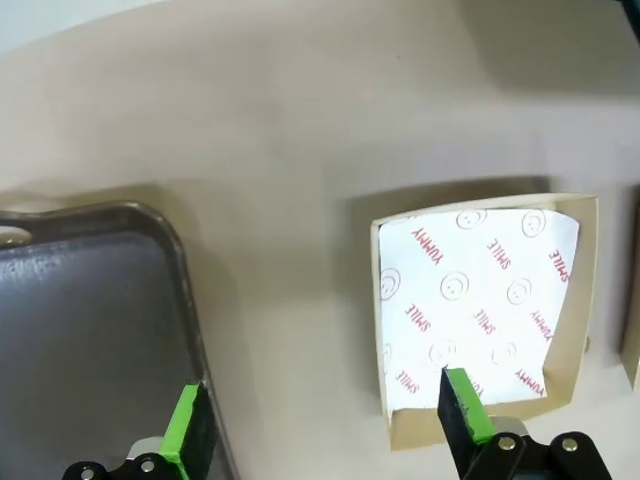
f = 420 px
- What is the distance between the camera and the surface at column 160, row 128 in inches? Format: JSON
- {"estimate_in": 8.1}
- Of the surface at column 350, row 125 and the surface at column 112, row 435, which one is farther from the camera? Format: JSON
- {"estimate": "surface at column 112, row 435"}
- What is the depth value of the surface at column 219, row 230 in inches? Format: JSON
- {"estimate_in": 8.7}
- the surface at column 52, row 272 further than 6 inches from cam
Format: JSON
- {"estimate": true}
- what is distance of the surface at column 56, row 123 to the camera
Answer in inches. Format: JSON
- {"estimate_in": 7.9}
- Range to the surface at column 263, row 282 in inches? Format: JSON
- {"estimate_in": 9.0}
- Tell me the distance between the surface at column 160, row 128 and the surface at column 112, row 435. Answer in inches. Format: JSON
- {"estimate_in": 8.3}
